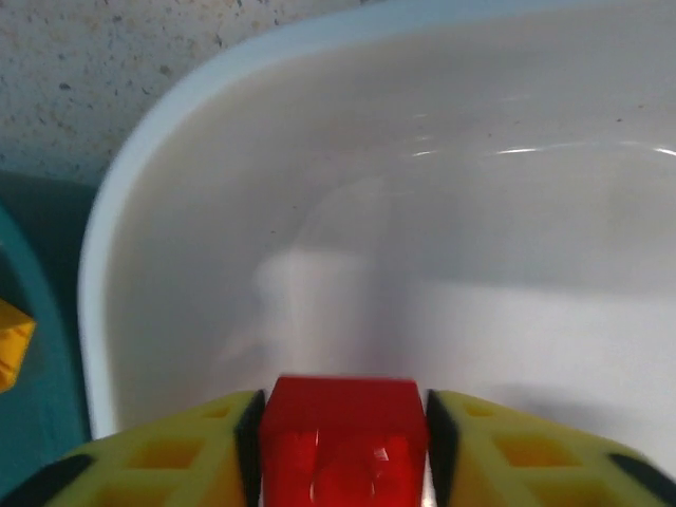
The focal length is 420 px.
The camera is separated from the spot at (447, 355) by 128 millimetres.
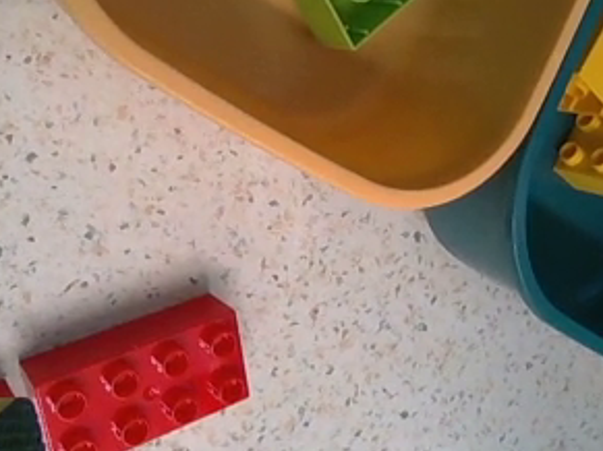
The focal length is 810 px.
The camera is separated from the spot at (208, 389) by 259 millimetres.
